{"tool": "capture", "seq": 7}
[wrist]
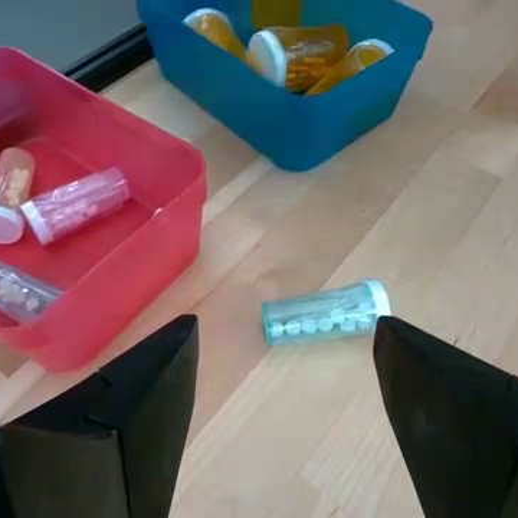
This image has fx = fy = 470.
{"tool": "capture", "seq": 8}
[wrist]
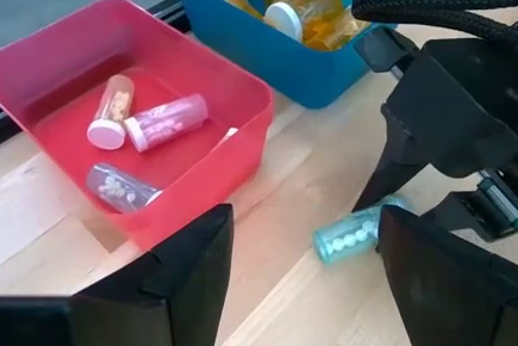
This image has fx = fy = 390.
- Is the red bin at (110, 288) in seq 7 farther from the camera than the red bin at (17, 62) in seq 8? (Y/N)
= N
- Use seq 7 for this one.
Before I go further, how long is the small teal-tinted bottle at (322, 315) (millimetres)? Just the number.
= 66
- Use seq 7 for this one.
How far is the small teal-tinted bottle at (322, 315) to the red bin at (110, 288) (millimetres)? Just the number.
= 107
